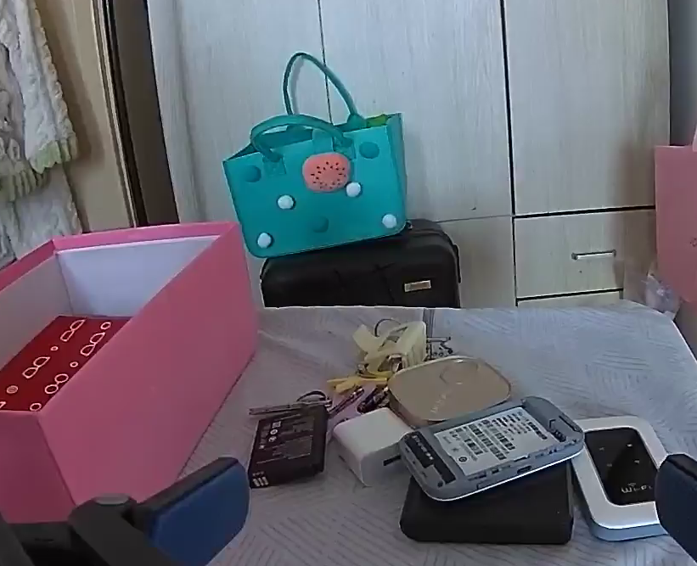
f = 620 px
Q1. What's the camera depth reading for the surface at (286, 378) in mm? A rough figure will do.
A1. About 484 mm

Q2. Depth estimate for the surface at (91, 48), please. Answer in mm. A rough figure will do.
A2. About 1300 mm

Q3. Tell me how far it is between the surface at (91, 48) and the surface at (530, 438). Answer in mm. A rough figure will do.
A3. About 1349 mm

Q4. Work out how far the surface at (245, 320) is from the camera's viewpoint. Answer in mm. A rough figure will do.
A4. About 500 mm

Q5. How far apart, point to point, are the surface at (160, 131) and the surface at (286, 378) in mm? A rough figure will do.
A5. About 1169 mm

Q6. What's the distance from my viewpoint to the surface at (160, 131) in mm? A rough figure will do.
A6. About 1480 mm

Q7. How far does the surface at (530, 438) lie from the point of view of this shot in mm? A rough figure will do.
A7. About 332 mm

